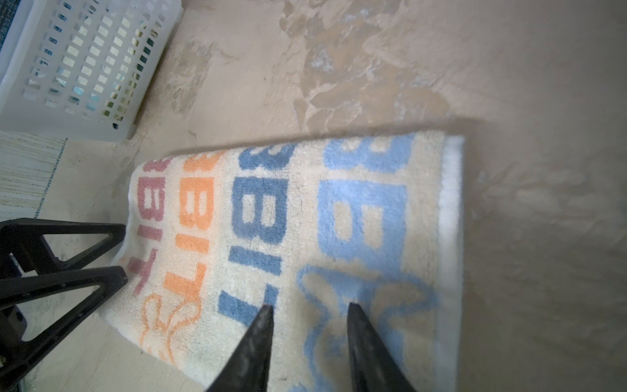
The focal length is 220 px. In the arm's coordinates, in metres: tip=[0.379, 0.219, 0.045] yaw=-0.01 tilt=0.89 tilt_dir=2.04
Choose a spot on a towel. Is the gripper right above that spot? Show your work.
Towel: pixel (308, 227)
Spot straight below the gripper: (319, 314)
Gap right in the picture ≈ -0.002 m
Gap up in the picture ≈ 0.038 m
Picture right, in the arm's axes = (cos(yaw), sin(yaw)) = (cos(-0.01), sin(-0.01)) = (1.000, -0.010)
Picture up, in the arm's axes = (-sin(yaw), cos(yaw)) = (0.010, 1.000)
Move = gap right · picture right + gap up · picture up = -0.002 · (1.000, -0.010) + 0.038 · (0.010, 1.000) = (-0.002, 0.038) m
Target = tip + move = (0.379, 0.219) + (-0.002, 0.038) = (0.377, 0.257) m
Length of the move = √((-0.002)² + 0.038²) = 0.038 m
Lined up (within 0.02 m)? 0.038 ≥ 0.02, so no
